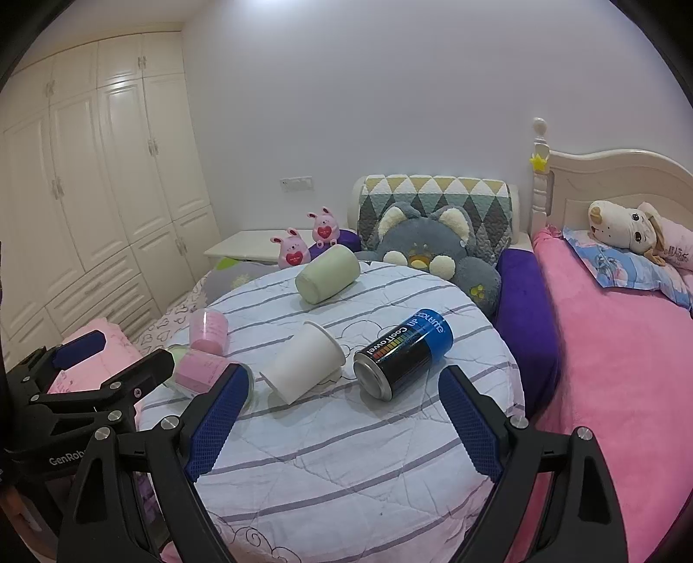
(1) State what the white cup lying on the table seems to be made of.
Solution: It seems to be made of paper.
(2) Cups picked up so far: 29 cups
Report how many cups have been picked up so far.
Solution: 29 cups
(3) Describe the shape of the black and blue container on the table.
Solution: It is a cylinder.
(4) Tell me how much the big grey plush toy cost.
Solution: I can't tell what the plush toy cost from a photo.
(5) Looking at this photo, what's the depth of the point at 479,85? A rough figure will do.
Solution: That's 740 millimetres.
